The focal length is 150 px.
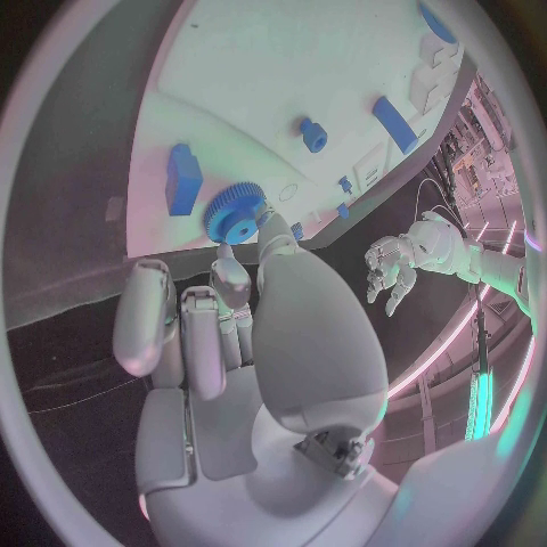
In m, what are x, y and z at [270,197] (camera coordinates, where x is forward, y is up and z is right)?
(0.155, 0.064, 0.002)

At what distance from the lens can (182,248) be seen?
0.485 ft

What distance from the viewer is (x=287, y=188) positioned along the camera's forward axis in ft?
0.51

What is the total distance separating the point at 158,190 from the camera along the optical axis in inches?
3.06

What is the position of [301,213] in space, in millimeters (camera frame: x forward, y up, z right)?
(232, 75, 51)

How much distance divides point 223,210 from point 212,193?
14 millimetres

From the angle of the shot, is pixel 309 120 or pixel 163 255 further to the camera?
pixel 163 255

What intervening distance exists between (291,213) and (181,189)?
175 millimetres

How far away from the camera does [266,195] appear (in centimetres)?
14.7

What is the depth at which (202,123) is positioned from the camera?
6.0 centimetres

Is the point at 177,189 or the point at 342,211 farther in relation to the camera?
the point at 342,211

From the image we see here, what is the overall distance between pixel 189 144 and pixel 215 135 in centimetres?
1.5

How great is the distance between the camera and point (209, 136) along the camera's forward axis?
0.07 m

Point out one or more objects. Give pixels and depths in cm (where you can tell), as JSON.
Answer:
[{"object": "gear", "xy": [234, 213], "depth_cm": 12.1}, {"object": "board", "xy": [285, 68]}]

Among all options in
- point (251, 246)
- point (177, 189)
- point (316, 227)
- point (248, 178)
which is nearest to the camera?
point (177, 189)

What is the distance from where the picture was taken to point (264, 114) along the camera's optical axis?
0.208ft

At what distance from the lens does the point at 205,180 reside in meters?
0.09

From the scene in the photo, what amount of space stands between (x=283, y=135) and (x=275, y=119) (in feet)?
0.04
